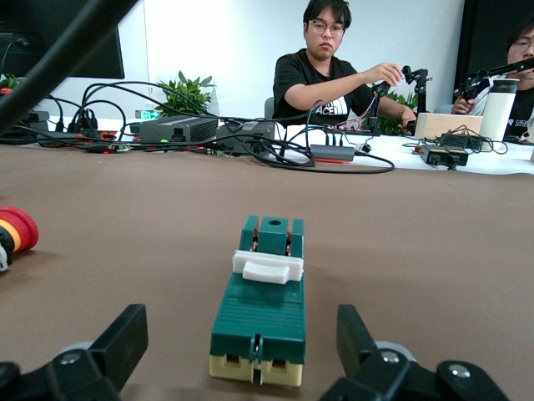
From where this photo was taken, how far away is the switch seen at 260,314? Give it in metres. ~0.157 m
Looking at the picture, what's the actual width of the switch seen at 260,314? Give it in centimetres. ~4.3 cm
